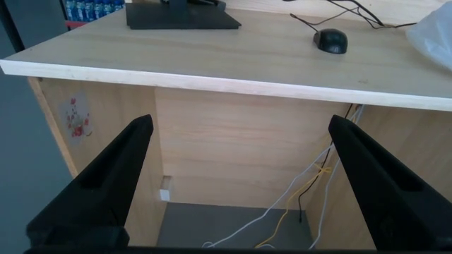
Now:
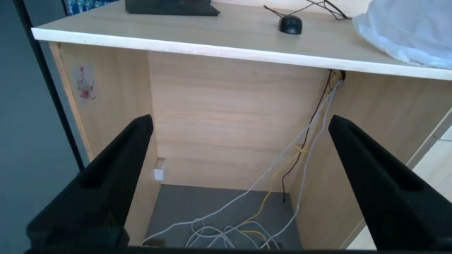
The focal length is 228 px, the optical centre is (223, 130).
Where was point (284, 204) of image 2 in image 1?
[301, 225]
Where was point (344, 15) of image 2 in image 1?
[380, 23]
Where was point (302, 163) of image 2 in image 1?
[322, 182]
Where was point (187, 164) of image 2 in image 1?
[196, 182]
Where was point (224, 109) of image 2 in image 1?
[237, 126]
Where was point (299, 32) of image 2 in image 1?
[344, 51]
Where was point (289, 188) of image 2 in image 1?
[306, 206]
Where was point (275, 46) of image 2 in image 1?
[323, 75]
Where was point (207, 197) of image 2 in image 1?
[217, 216]
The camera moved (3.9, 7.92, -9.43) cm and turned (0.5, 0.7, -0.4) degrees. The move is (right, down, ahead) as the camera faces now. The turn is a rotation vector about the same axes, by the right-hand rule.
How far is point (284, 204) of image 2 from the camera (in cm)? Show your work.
In image 1: (301, 225)
Lens distortion: small
Without the rotation = (301, 225) rotated by (-0.5, -0.7, 0.4) degrees = (298, 227)
Shift in y = 227 - 204 = 23 px
Pixels from centre = 227 - 130 = 97 px
Depth = (focal length * move down - pixels from centre * move ahead) / shift = (228 * 7.92 - 97 * (-9.43)) / 23 = (1805.76 - (-914.71)) / 23 = 2720.47 / 23 = 118.3 cm
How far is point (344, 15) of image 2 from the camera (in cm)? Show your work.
In image 1: (380, 23)
Lens distortion: too large to triangulate
Estimated depth: about 70.4 cm
